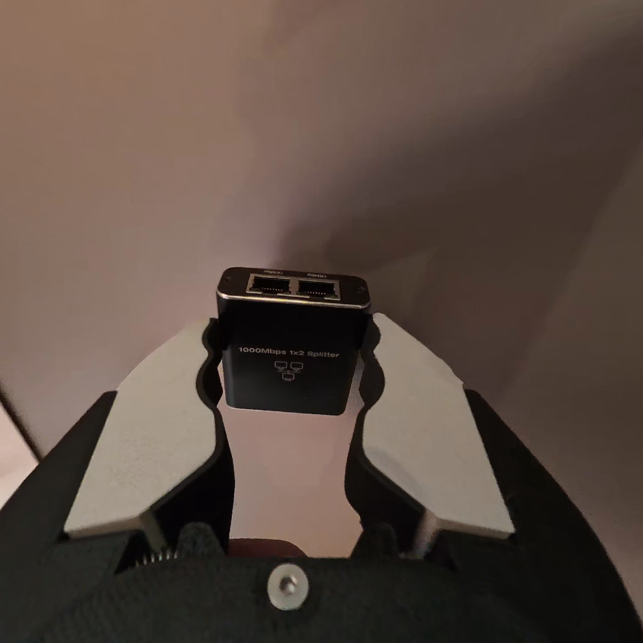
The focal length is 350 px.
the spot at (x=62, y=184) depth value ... 162 millimeters
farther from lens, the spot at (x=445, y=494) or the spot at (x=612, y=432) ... the spot at (x=612, y=432)
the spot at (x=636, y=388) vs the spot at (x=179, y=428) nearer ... the spot at (x=179, y=428)
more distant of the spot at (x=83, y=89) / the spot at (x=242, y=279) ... the spot at (x=83, y=89)
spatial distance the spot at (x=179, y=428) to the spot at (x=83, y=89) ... 158 millimeters
